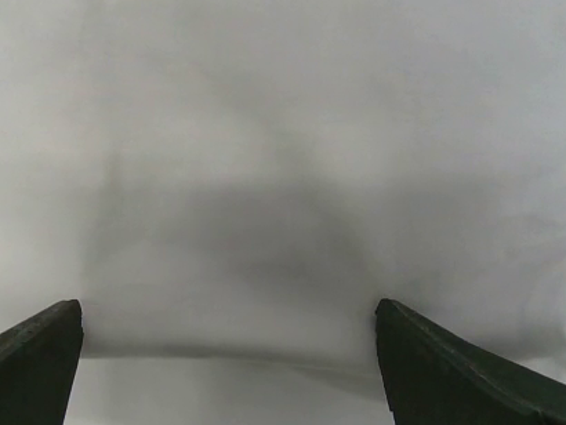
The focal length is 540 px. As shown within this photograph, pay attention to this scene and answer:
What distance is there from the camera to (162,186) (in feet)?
0.475

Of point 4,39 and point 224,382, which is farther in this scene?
point 224,382

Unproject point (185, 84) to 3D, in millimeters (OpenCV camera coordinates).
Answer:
(-24, -31, 134)

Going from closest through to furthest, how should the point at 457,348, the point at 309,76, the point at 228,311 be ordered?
1. the point at 457,348
2. the point at 309,76
3. the point at 228,311

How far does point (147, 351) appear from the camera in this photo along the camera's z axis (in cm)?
16.5

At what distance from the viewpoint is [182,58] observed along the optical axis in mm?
132

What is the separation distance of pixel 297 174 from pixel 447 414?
6.7cm

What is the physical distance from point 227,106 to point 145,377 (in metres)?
0.091

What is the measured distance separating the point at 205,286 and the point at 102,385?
0.055m

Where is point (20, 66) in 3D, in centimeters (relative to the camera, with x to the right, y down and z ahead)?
(-6.8, -3.8, 13.7)

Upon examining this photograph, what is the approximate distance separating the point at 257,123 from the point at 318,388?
83 millimetres

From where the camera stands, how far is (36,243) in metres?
0.155

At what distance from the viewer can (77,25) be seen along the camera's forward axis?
132 millimetres

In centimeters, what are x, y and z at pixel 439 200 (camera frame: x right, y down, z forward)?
(3.9, -0.3, 14.0)

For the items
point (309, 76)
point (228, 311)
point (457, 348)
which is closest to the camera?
point (457, 348)

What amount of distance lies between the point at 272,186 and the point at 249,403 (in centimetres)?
7.3

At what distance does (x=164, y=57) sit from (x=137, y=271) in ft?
0.200

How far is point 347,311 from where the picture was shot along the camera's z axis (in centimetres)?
15.4

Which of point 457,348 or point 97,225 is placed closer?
point 457,348

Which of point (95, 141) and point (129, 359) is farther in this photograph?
point (129, 359)

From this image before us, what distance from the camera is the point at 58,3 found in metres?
0.130

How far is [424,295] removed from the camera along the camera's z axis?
5.90 inches

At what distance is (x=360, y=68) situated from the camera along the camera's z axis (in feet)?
0.425
